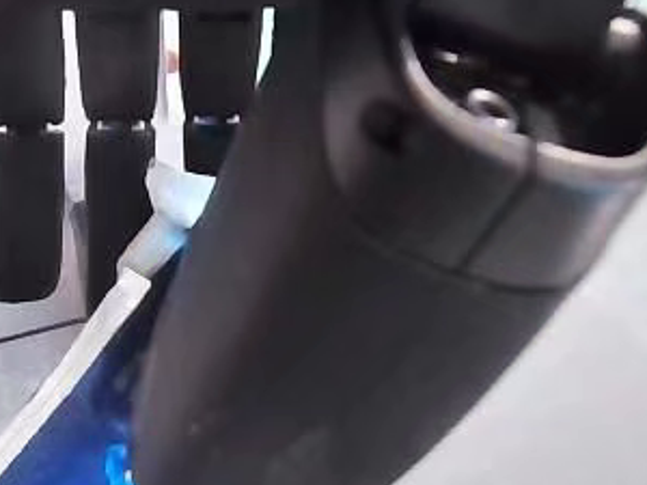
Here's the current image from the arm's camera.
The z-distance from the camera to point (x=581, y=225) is 5.7 centimeters.
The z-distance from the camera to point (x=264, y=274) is 6.2 centimeters.
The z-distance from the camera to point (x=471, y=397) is 6.9 centimeters.
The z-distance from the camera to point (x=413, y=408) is 6.8 centimeters.
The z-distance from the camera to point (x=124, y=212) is 14.0 centimeters.
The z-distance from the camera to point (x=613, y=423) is 96.0 centimeters.
